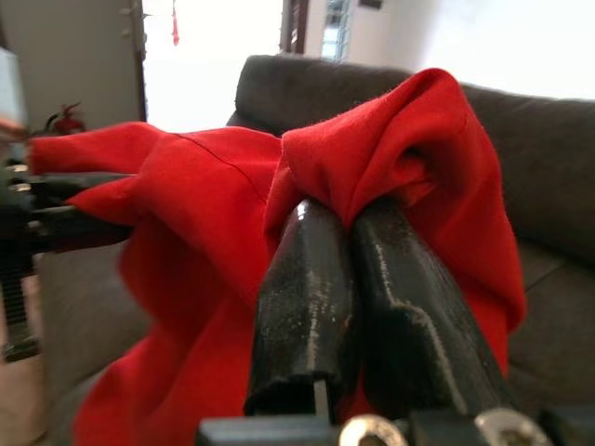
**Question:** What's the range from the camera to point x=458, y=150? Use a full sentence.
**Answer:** Point x=458, y=150 lies at roughly 74 mm from the camera.

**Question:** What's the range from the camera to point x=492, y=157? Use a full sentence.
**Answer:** Point x=492, y=157 lies at roughly 87 mm from the camera.

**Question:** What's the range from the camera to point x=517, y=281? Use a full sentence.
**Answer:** Point x=517, y=281 lies at roughly 95 mm from the camera.

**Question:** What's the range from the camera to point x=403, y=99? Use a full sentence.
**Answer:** Point x=403, y=99 lies at roughly 75 mm from the camera.

